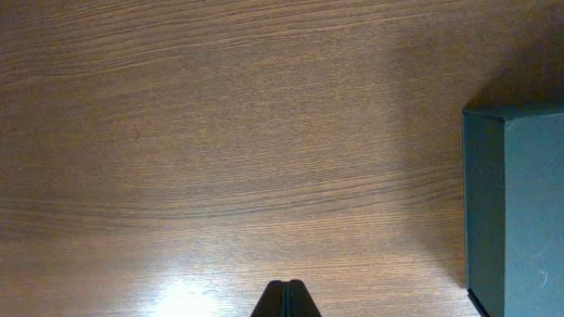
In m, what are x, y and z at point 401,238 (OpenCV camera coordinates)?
(0.119, 0.079, 0.344)

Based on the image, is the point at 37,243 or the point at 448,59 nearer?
the point at 448,59

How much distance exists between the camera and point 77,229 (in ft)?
1.317

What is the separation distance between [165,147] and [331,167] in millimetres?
171

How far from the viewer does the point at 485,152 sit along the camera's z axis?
0.893 ft

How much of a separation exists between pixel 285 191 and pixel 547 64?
0.256 m

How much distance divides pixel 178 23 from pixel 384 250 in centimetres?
29.8

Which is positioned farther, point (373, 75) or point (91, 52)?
point (91, 52)

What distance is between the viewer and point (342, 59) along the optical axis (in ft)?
1.056

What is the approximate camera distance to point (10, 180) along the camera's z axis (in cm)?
40.3

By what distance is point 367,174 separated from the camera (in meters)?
0.337

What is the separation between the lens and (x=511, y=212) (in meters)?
0.243

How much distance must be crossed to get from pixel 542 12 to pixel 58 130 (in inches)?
18.66

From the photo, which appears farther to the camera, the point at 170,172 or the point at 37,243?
the point at 37,243

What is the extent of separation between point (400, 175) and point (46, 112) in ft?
1.223

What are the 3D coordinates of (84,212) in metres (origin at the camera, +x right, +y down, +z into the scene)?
(-0.222, 0.061, 0.396)

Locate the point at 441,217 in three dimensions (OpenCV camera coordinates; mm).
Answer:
(155, 57, 334)

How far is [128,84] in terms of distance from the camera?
35.9 cm

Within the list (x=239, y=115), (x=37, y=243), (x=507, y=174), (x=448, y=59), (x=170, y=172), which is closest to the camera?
(x=507, y=174)

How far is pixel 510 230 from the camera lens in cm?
24.5

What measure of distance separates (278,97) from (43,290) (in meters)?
0.373

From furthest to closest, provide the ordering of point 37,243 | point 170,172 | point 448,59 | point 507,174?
point 37,243 > point 170,172 > point 448,59 > point 507,174

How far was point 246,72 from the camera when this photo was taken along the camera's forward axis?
33.8 cm
